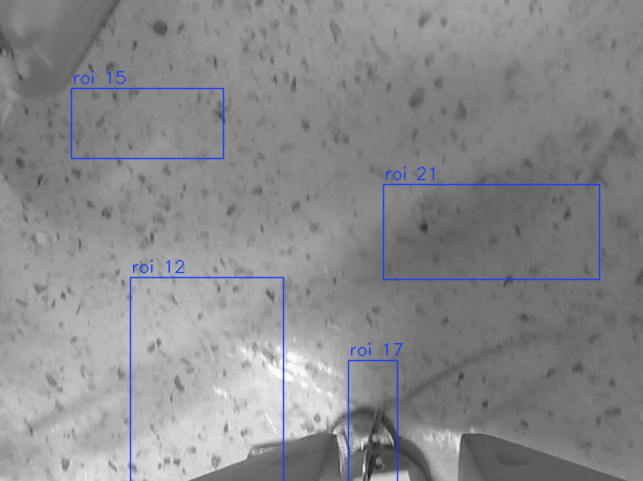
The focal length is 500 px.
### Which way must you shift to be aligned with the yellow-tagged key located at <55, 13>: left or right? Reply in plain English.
Pretty sure it's left.

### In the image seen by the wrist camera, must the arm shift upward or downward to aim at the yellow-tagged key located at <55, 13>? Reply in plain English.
Up, in the image.

